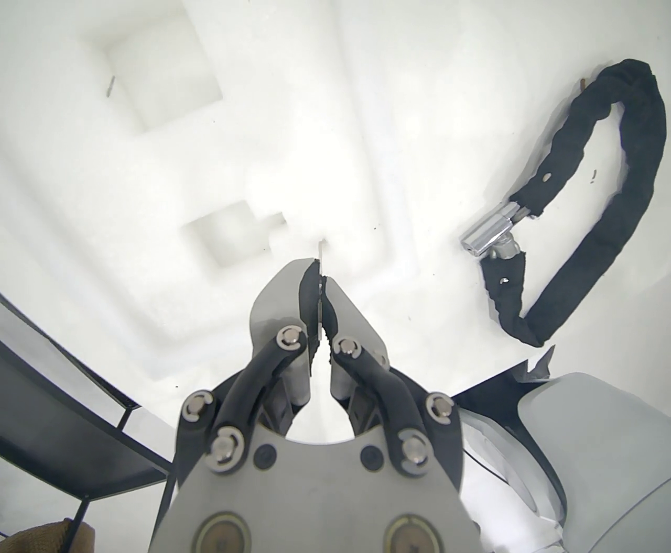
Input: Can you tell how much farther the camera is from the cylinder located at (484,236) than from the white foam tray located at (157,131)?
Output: ~8.4 cm
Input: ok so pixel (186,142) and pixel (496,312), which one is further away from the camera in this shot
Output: pixel (496,312)
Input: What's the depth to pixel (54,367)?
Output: ~92.1 cm
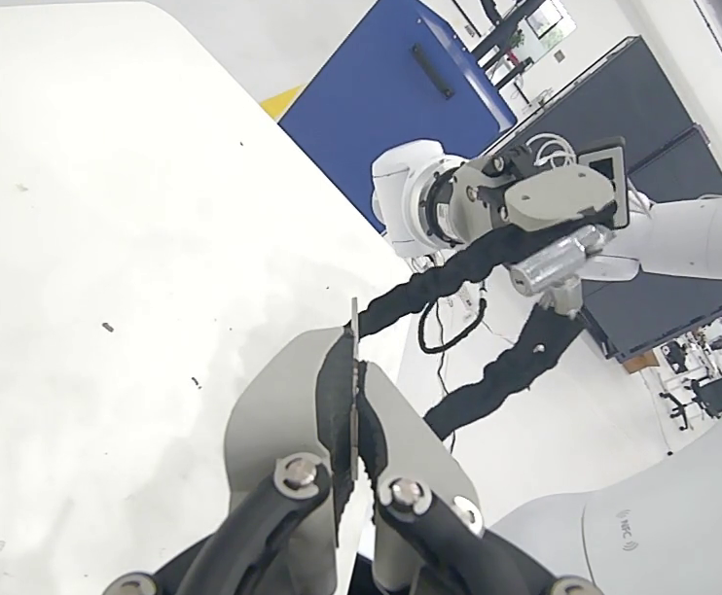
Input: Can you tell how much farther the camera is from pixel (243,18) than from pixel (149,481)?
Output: ~231.0 cm
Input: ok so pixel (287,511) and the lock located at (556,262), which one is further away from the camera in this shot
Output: the lock located at (556,262)
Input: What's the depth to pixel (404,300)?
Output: ~30.4 cm
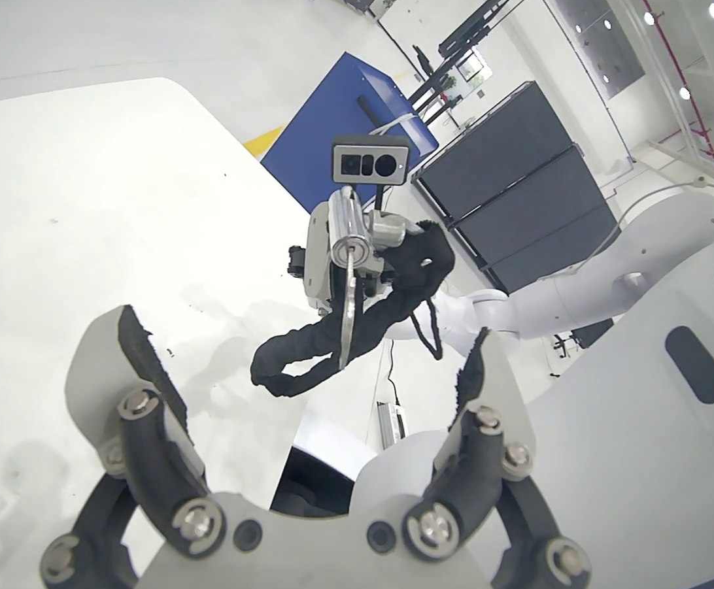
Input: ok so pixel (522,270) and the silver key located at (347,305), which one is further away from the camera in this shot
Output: pixel (522,270)
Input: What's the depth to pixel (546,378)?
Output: ~417.5 cm
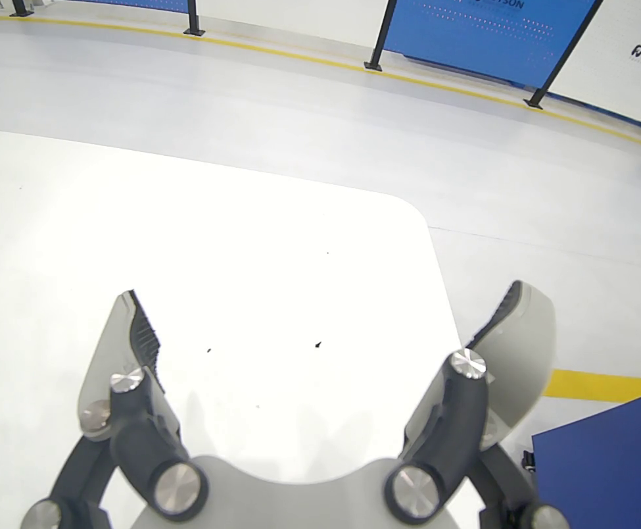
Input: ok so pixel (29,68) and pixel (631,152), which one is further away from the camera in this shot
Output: pixel (631,152)
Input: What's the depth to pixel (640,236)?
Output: ~176.1 cm
